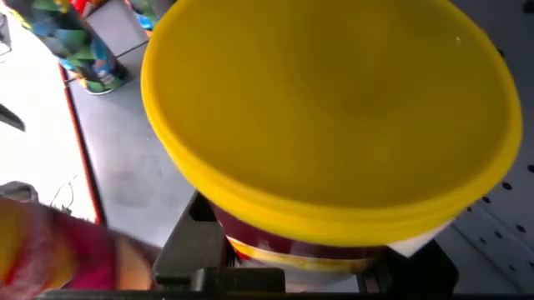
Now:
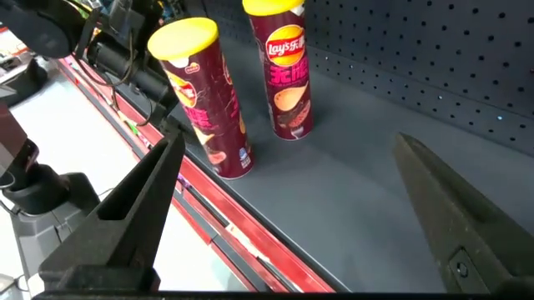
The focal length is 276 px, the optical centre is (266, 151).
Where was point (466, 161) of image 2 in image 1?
out of view
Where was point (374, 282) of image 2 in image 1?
out of view
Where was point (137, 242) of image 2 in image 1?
on the gripper
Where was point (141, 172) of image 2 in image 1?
on the gripper
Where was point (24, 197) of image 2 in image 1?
out of view
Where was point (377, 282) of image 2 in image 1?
out of view
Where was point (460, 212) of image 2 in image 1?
on the gripper
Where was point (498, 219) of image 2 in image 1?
on the gripper
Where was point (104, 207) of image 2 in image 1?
on the gripper
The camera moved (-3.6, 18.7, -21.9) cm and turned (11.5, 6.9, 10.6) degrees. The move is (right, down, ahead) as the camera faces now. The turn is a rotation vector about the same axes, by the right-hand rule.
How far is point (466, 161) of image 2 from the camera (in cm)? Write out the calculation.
Match in image 1: out of view, so can't triangulate
Estimated depth ≈ 35.7 cm
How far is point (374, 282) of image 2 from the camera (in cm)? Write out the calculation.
Match in image 1: out of view, so can't triangulate
Estimated depth ≈ 28.0 cm
